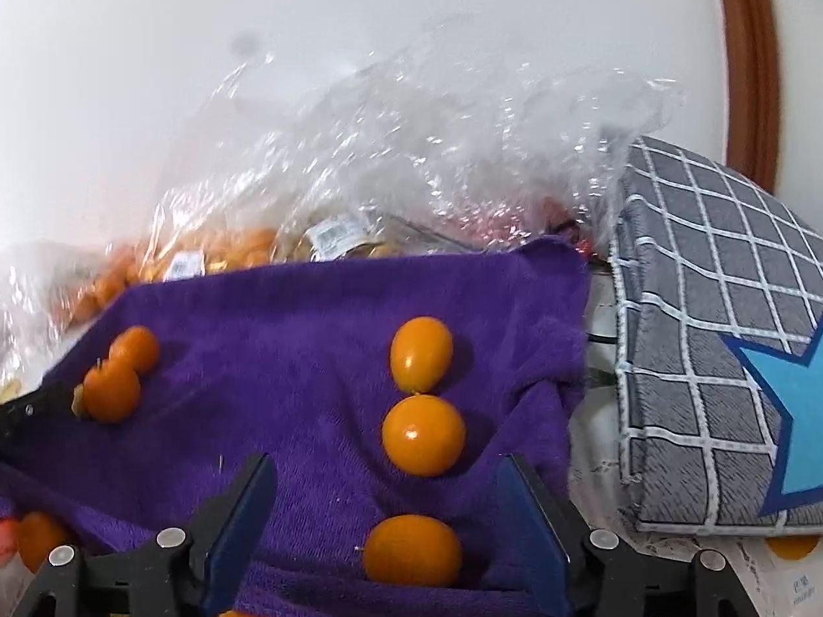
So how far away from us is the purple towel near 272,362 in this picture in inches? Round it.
10 inches.
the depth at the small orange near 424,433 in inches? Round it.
6 inches.
